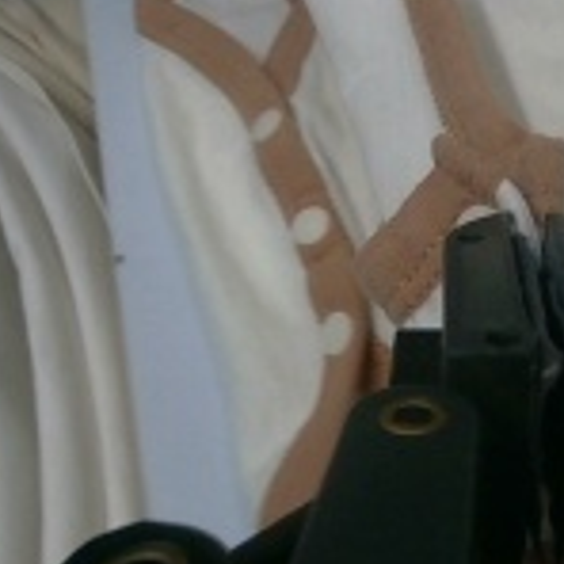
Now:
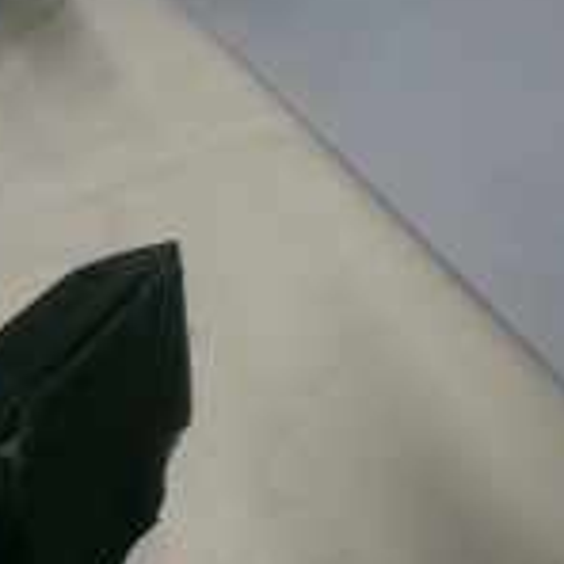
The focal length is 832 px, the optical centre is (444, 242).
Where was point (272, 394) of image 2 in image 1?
out of view
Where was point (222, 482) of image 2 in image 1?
out of view
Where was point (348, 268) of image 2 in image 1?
out of view
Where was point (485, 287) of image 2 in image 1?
out of view
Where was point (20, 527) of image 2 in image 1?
on the gripper
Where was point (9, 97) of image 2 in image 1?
out of view
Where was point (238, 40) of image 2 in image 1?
out of view
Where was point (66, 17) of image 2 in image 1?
out of view
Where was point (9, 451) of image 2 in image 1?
on the gripper
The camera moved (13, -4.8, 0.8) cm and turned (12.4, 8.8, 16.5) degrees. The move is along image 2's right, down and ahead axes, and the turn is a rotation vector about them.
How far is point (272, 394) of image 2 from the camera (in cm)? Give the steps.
In image 1: out of view, so can't triangulate
Depth ≈ 18.1 cm
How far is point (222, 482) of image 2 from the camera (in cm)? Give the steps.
In image 1: out of view, so can't triangulate
Depth ≈ 17.1 cm
